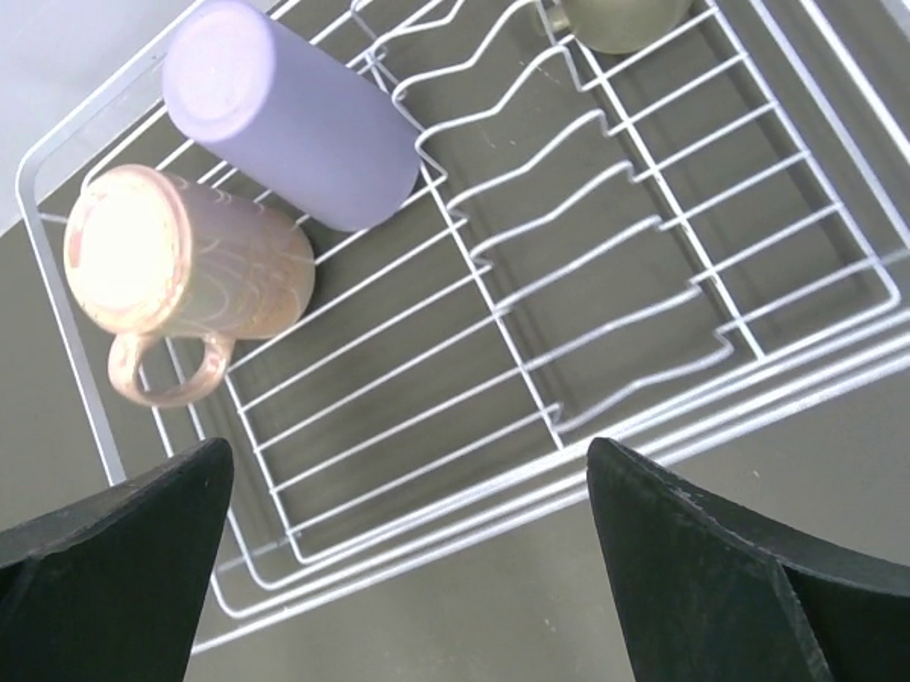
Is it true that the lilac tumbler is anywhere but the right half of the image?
yes
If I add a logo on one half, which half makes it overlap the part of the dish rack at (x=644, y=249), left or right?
right
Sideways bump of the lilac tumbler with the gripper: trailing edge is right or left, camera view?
right
